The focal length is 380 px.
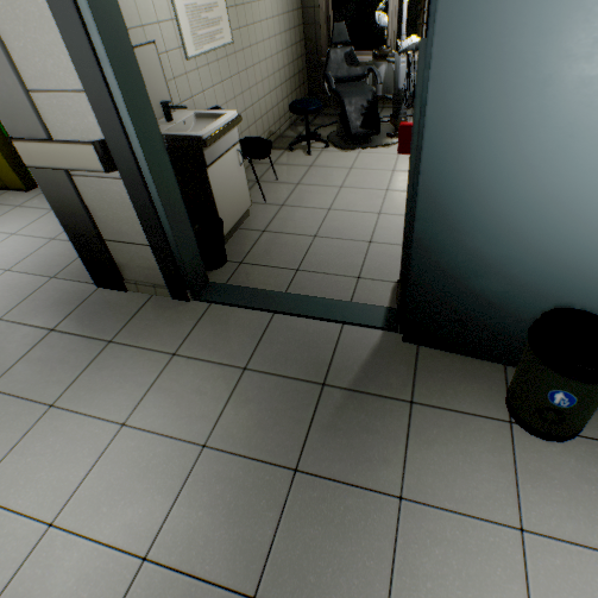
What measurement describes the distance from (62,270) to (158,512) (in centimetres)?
242

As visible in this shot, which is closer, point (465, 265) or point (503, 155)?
point (503, 155)

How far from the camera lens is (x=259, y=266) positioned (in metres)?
3.14

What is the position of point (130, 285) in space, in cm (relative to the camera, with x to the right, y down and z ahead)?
(-129, -11, 303)

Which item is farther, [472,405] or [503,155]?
[472,405]

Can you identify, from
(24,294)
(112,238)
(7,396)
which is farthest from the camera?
(24,294)

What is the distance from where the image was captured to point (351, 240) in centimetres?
329

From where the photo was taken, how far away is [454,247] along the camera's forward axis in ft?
5.86

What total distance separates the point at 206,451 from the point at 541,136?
2.06m

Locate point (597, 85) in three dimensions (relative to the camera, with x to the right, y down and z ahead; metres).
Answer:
(1.00, -0.72, 1.17)

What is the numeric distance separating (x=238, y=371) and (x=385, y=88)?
14.8 ft

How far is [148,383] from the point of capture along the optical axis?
2.39 m

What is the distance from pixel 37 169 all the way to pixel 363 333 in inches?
91.3

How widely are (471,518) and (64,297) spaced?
122 inches

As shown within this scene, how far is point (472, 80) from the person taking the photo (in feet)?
4.30

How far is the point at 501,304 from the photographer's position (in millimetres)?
1889

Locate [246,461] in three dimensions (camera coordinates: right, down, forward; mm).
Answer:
(-250, 800, 1952)

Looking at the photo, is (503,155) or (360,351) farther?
(360,351)

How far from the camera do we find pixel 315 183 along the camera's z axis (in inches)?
165

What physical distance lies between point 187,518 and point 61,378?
129 centimetres

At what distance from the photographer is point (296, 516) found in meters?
1.74

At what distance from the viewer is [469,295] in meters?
1.93

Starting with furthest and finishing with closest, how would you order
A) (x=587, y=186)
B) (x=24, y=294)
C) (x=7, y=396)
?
(x=24, y=294) > (x=7, y=396) > (x=587, y=186)
